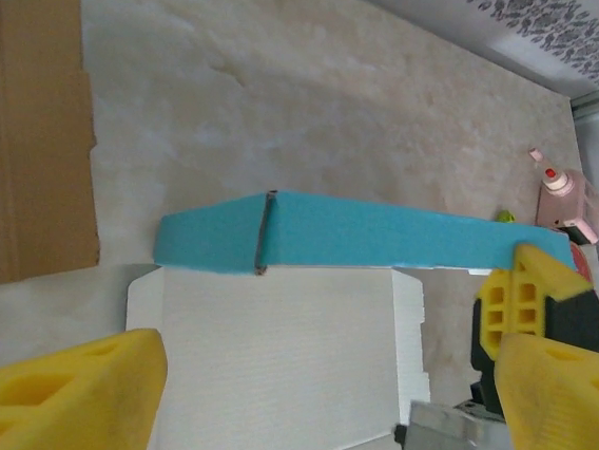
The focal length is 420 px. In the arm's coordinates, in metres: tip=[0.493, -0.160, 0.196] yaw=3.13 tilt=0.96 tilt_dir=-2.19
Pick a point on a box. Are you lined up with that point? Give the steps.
Box: pixel (272, 345)
Spot straight below the gripper: (124, 333)
Gap right in the image ≈ 0.093 m
Gap up in the image ≈ -0.008 m
Image right, in the arm's axes = (cos(yaw), sin(yaw)) = (cos(3.13), sin(3.13)) = (-1.000, 0.012)
Image up, in the arm's axes = (-sin(yaw), cos(yaw)) = (-0.012, -1.000)
Move = gap right · image right + gap up · image up = 0.093 · (-1.000, 0.012) + (-0.008) · (-0.012, -1.000) = (-0.093, 0.009) m
New position = tip + move = (0.493, -0.160) + (-0.093, 0.009) = (0.400, -0.151) m
Distance to move = √((-0.093)² + 0.009²) = 0.093 m
Lined up (within 0.02 m)? 0.093 ≥ 0.02, so no
